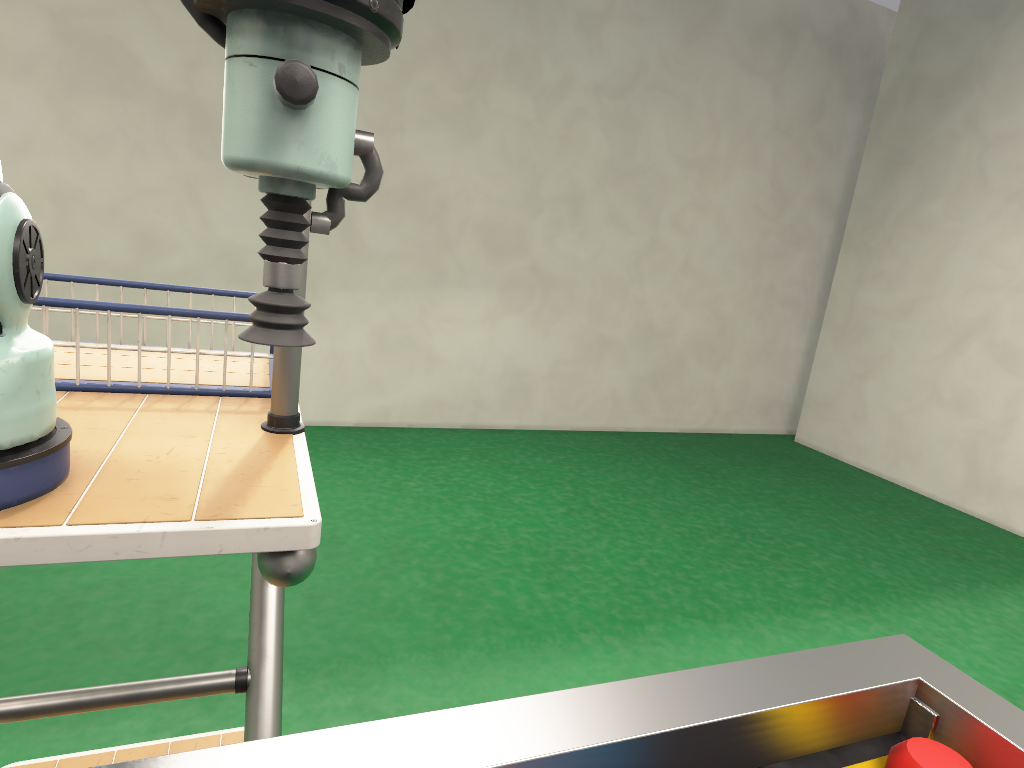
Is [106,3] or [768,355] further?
[768,355]

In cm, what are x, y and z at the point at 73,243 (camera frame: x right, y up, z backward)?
(-226.2, 72.5, -317.8)

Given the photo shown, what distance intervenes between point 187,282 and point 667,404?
11.181 feet

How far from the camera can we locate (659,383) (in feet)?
15.583

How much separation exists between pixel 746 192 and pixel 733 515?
2559 millimetres

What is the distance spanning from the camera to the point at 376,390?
155.48 inches

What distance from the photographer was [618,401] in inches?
183.13

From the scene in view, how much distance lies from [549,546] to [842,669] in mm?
2153

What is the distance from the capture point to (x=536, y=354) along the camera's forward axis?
430.4 centimetres

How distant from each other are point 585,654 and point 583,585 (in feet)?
1.414

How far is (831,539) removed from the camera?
10.478ft

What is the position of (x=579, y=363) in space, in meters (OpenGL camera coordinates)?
(0.487, 0.148, -4.448)

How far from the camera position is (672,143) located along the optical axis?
4291 mm

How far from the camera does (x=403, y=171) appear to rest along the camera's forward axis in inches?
145.05

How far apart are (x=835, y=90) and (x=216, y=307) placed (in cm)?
466.4

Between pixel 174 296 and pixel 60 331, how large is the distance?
57.8 cm

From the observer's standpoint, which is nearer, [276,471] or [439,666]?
[276,471]

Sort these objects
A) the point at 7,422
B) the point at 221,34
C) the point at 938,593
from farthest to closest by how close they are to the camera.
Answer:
1. the point at 938,593
2. the point at 7,422
3. the point at 221,34

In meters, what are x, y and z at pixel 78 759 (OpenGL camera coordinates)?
(-0.850, -0.736, -1.208)

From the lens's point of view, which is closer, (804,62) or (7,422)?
(7,422)

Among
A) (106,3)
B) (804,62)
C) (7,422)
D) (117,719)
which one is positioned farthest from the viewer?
(804,62)

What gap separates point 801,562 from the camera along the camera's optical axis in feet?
9.424

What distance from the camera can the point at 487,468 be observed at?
139.09 inches
